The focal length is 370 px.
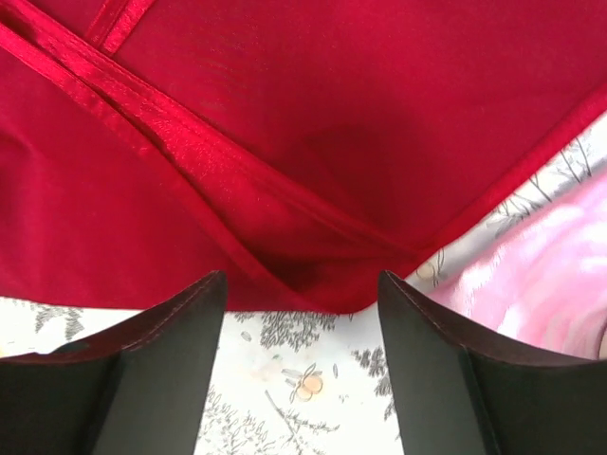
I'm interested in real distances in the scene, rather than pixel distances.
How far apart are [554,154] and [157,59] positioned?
16.7cm

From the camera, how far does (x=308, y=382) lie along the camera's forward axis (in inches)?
7.34

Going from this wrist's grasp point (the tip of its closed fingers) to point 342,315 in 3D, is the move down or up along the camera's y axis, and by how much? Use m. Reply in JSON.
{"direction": "down", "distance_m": 0.020}

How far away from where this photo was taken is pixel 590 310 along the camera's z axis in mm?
151

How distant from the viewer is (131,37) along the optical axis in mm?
157

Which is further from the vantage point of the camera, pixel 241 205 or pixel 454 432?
pixel 241 205

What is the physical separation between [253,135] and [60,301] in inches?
5.40

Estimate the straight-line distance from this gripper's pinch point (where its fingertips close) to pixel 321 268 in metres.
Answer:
0.023

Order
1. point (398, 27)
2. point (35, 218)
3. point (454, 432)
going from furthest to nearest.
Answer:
1. point (35, 218)
2. point (398, 27)
3. point (454, 432)

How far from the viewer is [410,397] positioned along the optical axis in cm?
10.4

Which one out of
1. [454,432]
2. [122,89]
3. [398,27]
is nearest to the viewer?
[454,432]

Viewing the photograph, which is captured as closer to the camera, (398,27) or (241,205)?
(398,27)

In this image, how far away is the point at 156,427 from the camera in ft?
0.269

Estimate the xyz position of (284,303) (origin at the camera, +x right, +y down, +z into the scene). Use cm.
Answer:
(-0.9, 3.4, 17.7)

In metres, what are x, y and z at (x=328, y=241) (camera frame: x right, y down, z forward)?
(0.011, 0.004, 0.166)

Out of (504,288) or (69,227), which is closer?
(504,288)

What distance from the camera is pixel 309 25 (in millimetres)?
147

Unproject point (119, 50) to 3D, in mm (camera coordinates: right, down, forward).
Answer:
(-79, -78, 159)

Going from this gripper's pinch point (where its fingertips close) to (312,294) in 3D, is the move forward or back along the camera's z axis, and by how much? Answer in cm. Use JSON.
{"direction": "forward", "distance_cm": 2.4}

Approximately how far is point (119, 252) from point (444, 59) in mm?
168

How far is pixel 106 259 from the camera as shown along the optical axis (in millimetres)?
184

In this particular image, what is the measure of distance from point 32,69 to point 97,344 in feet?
0.502

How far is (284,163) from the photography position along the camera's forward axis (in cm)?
16.1

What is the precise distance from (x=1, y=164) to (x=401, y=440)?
0.693 ft

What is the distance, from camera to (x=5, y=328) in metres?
0.205

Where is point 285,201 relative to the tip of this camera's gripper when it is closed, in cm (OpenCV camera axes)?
(-0.7, -3.2, 1.6)

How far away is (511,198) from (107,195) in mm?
180
